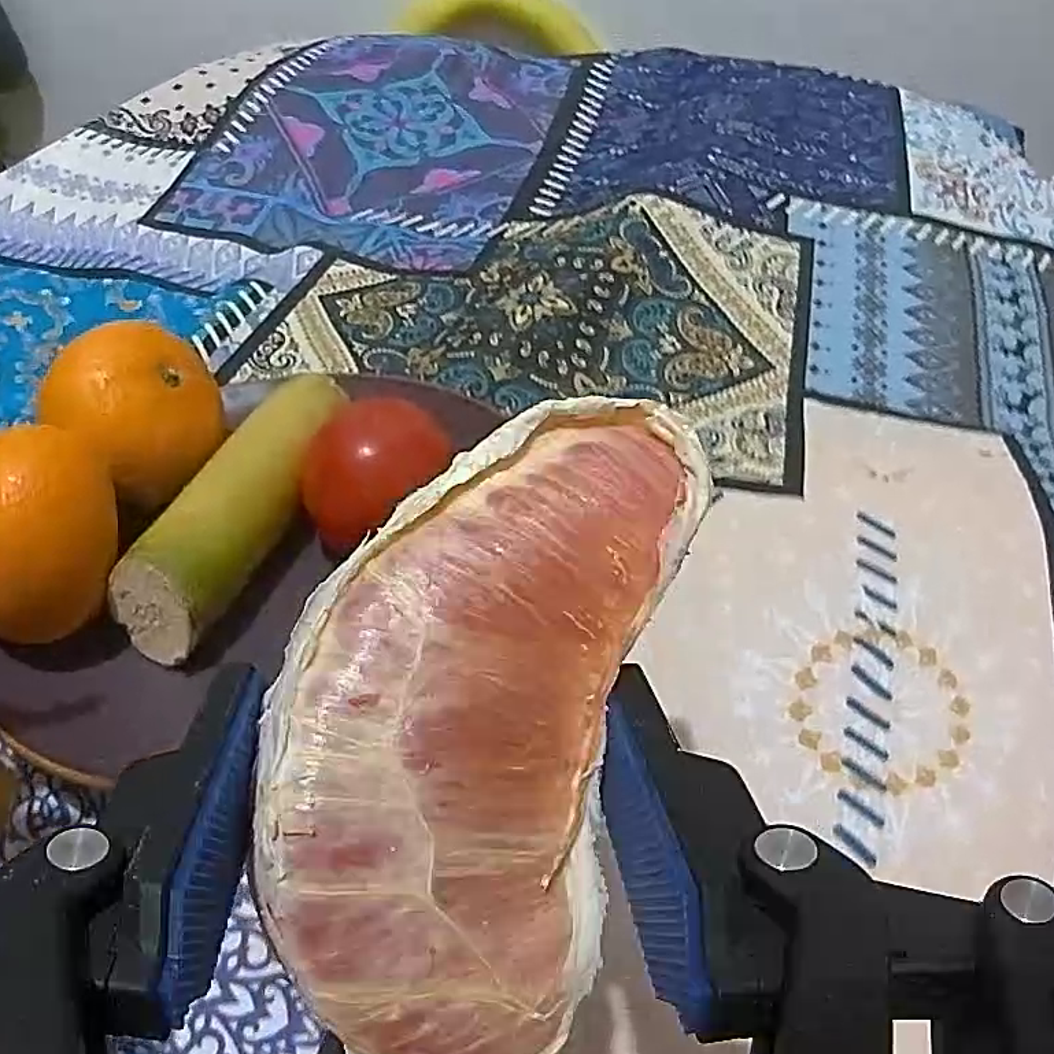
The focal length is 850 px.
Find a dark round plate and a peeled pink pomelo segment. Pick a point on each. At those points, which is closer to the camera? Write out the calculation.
Dark round plate: at (85, 703), depth ≈ 22.0 cm
Peeled pink pomelo segment: at (435, 710), depth ≈ 10.0 cm
Comparison: 10.0 < 22.0
Closer: peeled pink pomelo segment
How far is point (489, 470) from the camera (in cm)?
12.2
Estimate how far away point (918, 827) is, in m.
0.175
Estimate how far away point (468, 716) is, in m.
0.100
